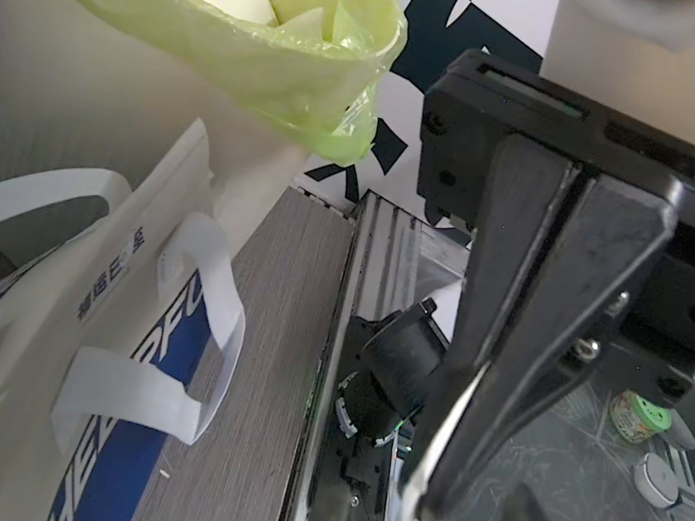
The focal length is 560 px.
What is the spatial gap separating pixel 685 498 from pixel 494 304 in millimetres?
786

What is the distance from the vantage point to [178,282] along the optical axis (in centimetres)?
33.1

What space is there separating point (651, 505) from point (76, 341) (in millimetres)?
731

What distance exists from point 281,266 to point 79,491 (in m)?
0.376

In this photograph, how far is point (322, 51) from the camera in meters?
0.329

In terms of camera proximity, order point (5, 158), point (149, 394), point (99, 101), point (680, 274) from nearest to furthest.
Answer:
point (680, 274) < point (149, 394) < point (99, 101) < point (5, 158)

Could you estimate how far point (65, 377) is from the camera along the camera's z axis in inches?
9.42

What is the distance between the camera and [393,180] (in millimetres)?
778

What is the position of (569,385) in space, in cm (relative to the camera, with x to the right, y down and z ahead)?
(6.2, 3.2, 15.0)

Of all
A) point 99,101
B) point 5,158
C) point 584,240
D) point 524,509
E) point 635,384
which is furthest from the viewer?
point 5,158

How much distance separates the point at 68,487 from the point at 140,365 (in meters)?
0.054

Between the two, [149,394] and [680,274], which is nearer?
[680,274]

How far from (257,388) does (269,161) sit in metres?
0.226

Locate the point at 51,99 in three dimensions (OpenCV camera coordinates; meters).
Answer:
(-0.182, -0.097, 0.368)

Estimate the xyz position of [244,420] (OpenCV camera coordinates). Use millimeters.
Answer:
(-85, 127, 519)

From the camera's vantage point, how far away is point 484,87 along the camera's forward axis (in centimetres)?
14.3

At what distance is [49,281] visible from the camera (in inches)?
9.20

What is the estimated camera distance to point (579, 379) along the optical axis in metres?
0.155

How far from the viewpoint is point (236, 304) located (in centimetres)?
38.1

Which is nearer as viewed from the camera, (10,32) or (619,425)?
(10,32)

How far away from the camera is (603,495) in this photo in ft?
2.210

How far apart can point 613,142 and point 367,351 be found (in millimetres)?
367

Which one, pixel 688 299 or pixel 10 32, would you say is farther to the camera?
pixel 10 32
